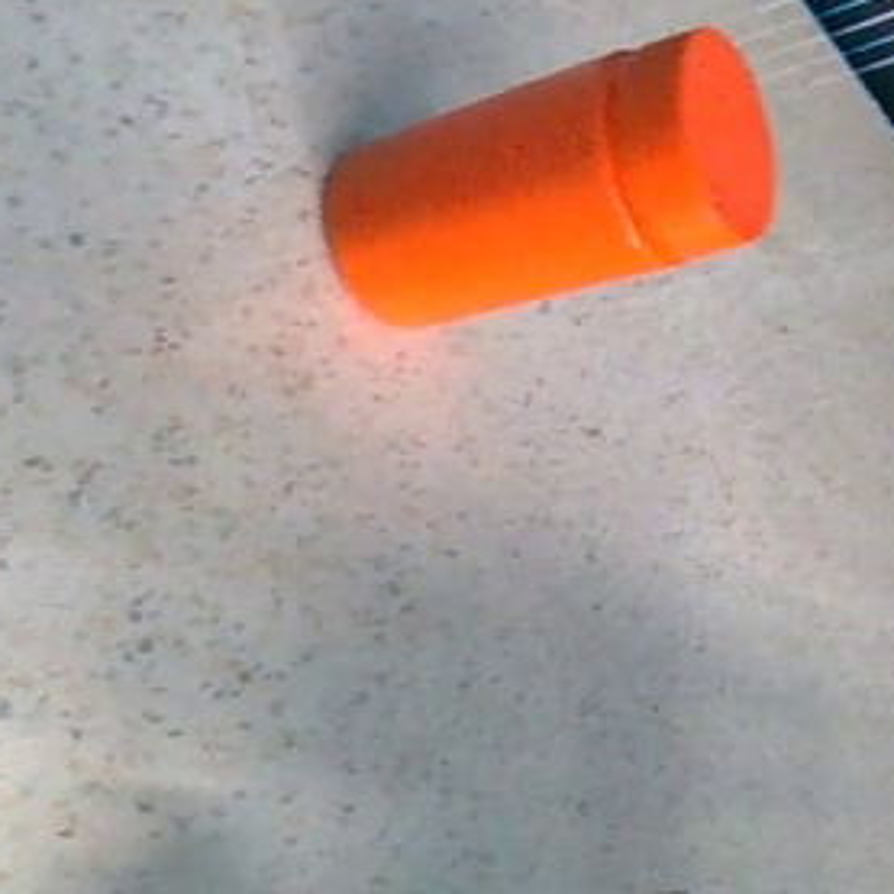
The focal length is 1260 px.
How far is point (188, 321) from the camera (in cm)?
29.6
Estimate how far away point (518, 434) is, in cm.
40.4
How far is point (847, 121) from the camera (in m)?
0.67
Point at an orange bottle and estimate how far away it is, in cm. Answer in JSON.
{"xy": [621, 166], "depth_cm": 28.6}
